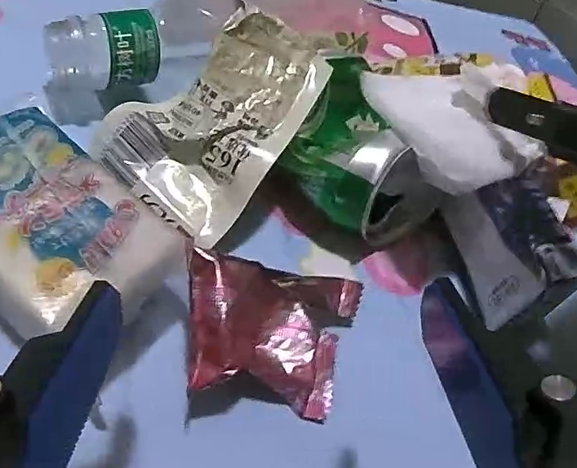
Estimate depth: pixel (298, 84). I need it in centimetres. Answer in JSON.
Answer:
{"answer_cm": 22.9}
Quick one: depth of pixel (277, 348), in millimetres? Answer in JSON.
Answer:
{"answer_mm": 190}
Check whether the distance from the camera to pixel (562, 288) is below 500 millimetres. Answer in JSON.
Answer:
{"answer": true}
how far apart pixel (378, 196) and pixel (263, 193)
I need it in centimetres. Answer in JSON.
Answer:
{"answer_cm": 6.0}
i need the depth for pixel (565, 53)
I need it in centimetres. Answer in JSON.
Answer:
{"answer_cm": 77.6}
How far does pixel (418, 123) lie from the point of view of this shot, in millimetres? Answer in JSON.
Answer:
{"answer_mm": 223}
